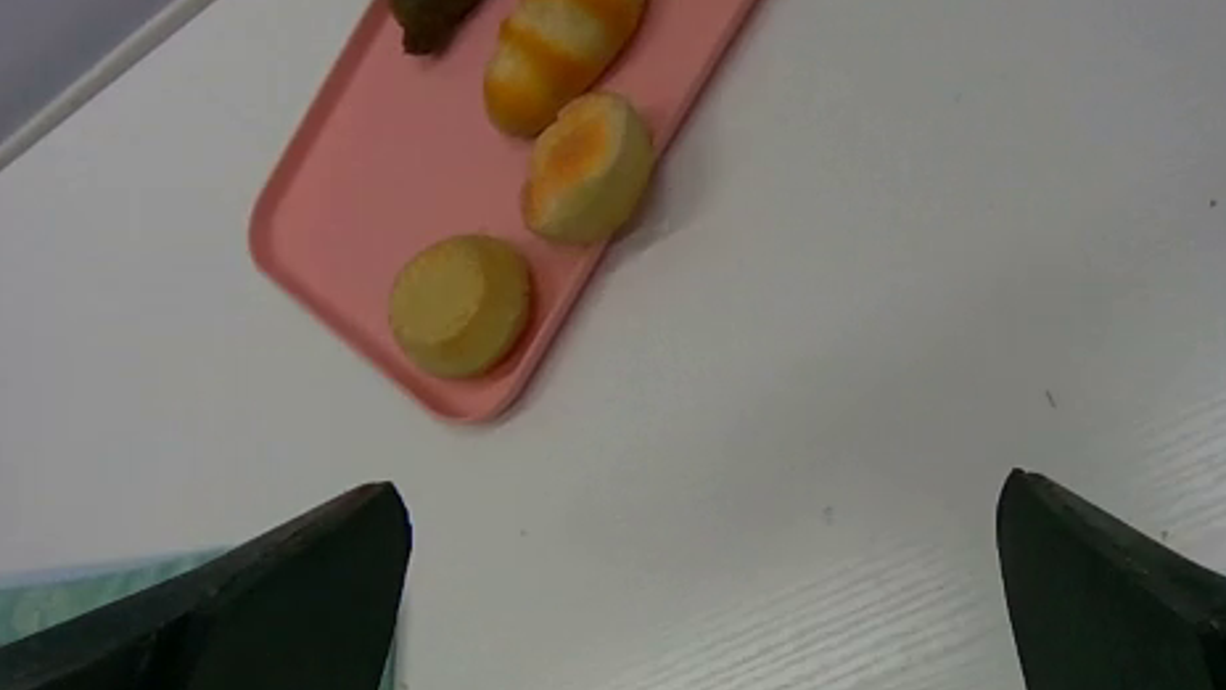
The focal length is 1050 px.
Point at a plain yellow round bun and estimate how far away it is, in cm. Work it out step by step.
Location: (463, 305)
Edge pixels: (389, 307), (532, 307)
Span in pixels = 532 − 389 = 143 px
Real span ≈ 6.3 cm
Depth = focal length × real span ÷ span in pixels = 1050 × 6.3 ÷ 143 = 46.3 cm
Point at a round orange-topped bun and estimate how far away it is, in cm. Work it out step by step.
Location: (587, 167)
Edge pixels: (566, 244), (615, 96)
Span in pixels = √((615 − 566)² + (244 − 96)²) = 156 px
Real span ≈ 6.4 cm
Depth = focal length × real span ÷ span in pixels = 1050 × 6.4 ÷ 156 = 43.1 cm
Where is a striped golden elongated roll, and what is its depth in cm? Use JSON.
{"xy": [574, 1], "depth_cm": 46.1}
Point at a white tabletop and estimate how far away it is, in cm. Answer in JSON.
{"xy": [1076, 120], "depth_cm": 38.6}
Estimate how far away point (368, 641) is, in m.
0.134
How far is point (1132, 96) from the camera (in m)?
0.379
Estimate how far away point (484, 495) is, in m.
0.464
